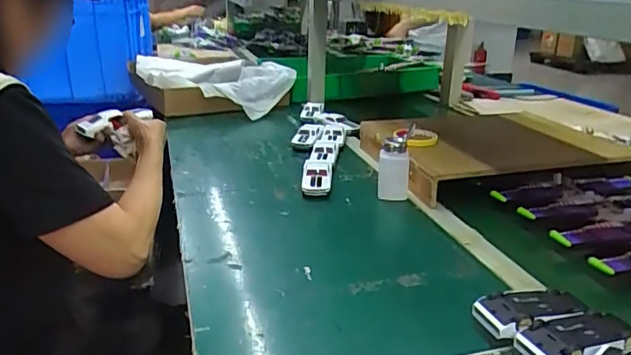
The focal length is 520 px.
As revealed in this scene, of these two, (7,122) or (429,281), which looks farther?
(429,281)

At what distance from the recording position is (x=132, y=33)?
6.777 feet

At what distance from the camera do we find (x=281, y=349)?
57.9 cm

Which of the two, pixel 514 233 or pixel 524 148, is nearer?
pixel 514 233

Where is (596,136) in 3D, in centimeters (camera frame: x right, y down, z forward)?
(60.9, -8.9, 113.5)

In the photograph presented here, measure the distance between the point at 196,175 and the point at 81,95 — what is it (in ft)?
3.839

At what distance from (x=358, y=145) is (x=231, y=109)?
518 millimetres

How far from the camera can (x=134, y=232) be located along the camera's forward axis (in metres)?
0.725

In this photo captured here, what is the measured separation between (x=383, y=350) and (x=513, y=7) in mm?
489

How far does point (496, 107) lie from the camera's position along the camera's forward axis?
1703mm

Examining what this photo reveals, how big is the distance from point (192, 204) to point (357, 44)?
6.568 feet

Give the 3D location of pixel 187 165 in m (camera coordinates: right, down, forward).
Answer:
(-0.282, -0.027, 1.154)

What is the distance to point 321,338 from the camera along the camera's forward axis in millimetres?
587

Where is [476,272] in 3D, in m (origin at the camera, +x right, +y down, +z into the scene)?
(0.217, 0.128, 0.706)

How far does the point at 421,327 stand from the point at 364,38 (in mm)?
2298

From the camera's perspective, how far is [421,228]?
851mm

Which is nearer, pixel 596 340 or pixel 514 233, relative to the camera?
pixel 596 340

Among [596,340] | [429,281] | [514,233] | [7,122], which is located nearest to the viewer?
[596,340]

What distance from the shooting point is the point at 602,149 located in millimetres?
1077

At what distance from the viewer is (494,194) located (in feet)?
2.920

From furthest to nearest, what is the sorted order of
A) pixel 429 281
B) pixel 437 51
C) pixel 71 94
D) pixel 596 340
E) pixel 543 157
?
pixel 437 51, pixel 71 94, pixel 543 157, pixel 429 281, pixel 596 340

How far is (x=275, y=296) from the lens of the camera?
67.4 centimetres

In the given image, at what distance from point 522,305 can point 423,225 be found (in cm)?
29.8
